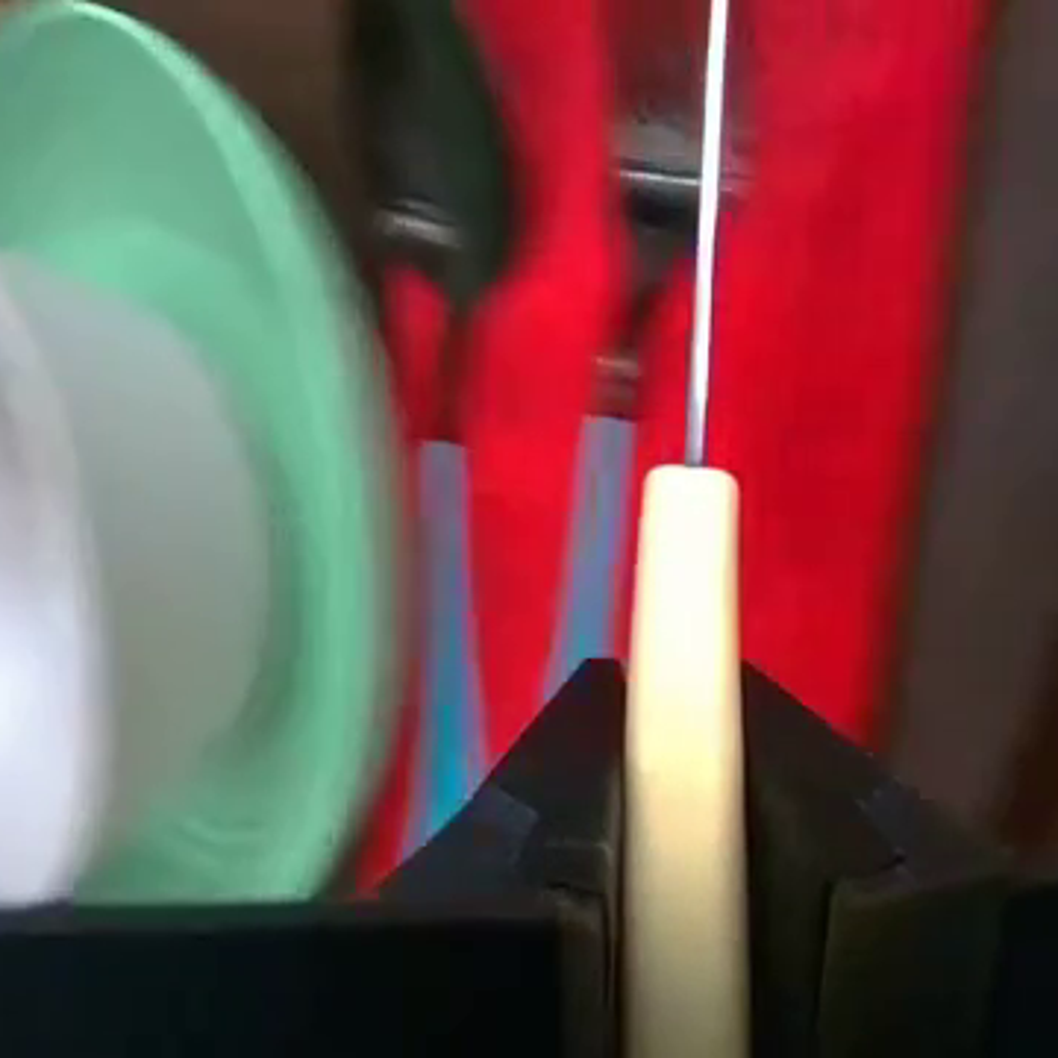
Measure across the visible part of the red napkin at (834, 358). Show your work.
Actual size ≈ 3.6 cm
Endpoints: (715, 343), (933, 372)
Size in pixels = √((933 − 715)² + (372 − 343)²) = 220 px
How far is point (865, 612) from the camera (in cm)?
15.4
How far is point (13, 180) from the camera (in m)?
0.285
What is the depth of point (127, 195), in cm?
26.5
